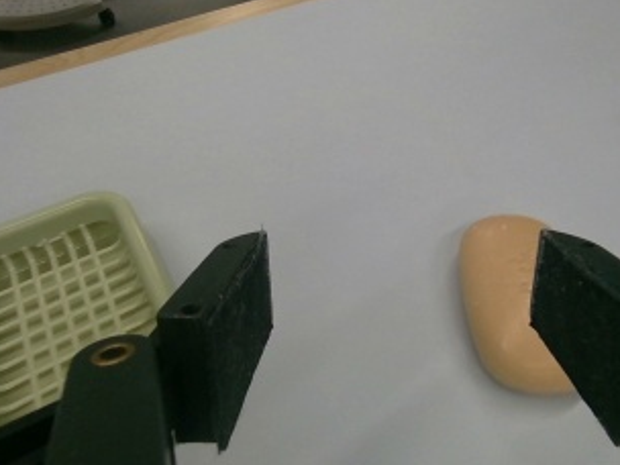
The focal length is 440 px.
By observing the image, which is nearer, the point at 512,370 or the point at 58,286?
the point at 512,370

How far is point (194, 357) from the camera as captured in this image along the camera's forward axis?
69 mm

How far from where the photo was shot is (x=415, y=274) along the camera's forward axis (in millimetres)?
221

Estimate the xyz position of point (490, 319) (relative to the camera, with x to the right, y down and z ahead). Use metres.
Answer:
(0.076, 0.037, 0.179)

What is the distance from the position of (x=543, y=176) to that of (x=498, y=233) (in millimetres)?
84

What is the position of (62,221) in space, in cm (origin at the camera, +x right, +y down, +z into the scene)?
(-11.9, -0.5, 22.5)

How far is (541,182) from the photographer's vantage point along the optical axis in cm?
25.6

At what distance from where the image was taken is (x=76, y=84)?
0.35 meters

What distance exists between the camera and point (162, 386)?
0.06 meters

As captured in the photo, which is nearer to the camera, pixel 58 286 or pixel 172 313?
pixel 172 313

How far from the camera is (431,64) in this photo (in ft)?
1.14

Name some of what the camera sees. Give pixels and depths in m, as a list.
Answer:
- dish (37, 298): 0.210 m
- soap (502, 298): 0.182 m

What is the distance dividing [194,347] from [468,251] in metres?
0.16

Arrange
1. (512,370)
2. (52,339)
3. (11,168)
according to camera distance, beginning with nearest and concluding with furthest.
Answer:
(512,370)
(52,339)
(11,168)

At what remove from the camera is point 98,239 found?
9.11 inches

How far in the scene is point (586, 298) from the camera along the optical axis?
75mm

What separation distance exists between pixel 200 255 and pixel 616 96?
1.030 ft

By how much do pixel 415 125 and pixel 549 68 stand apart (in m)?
0.14
